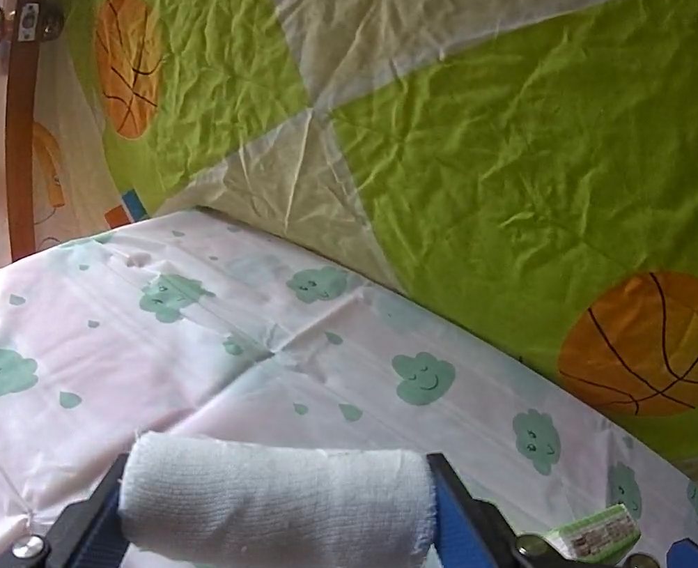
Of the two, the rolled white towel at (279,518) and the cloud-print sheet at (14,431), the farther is the cloud-print sheet.
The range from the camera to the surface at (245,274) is 13 in.
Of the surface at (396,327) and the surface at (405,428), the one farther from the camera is the surface at (396,327).
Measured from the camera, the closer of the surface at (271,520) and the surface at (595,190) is the surface at (271,520).
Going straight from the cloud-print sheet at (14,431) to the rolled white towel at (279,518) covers 6 in.
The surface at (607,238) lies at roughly 10 in from the camera.
